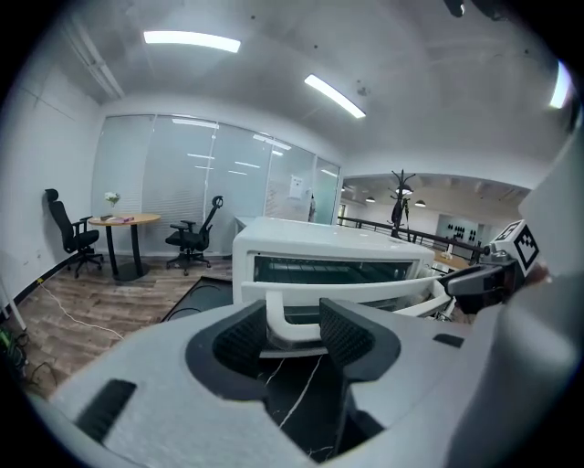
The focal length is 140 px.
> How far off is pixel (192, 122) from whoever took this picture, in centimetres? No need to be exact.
It's 162 centimetres away.
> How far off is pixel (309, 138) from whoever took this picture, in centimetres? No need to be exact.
It's 285 centimetres away.
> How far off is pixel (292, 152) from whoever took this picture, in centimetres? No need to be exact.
It's 272 centimetres away.
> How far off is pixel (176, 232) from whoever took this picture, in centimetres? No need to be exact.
It's 180 centimetres away.
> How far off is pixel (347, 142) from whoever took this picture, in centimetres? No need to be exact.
It's 346 centimetres away.
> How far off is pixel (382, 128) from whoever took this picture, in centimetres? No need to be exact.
It's 251 centimetres away.
